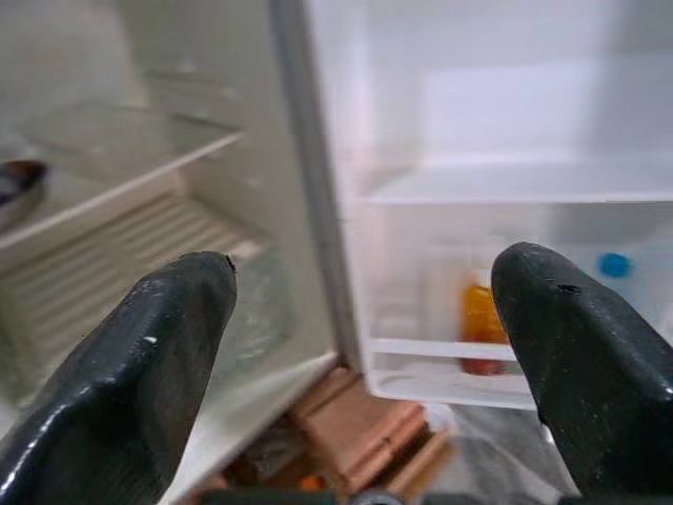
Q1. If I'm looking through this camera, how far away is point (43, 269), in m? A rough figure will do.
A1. 0.66

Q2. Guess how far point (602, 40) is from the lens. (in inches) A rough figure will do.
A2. 15

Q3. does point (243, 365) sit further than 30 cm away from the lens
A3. yes

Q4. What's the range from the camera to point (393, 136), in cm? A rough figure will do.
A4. 47

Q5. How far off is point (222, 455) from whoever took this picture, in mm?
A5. 652

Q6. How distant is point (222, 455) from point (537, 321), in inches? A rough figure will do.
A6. 27

